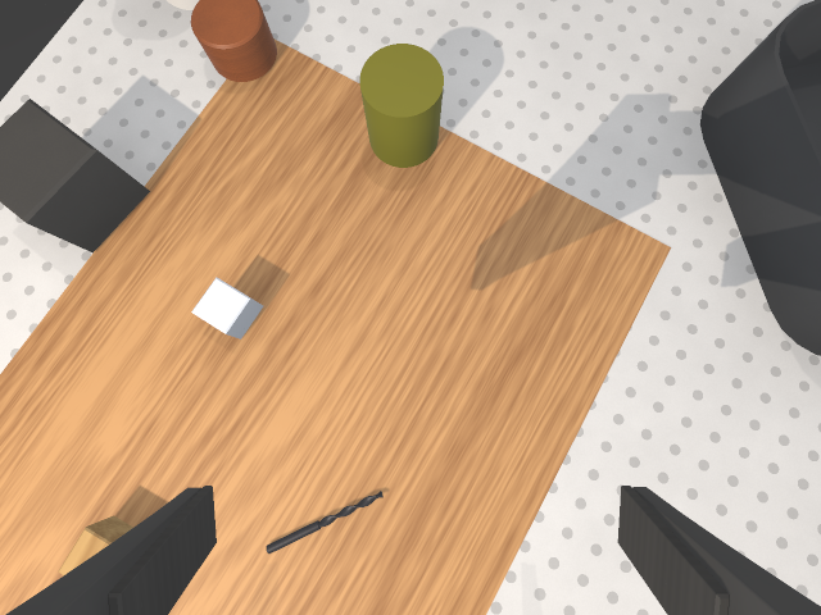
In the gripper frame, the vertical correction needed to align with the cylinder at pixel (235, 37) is 180 mm up.
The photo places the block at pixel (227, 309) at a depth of 216 mm.
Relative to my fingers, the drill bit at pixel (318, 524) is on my left.
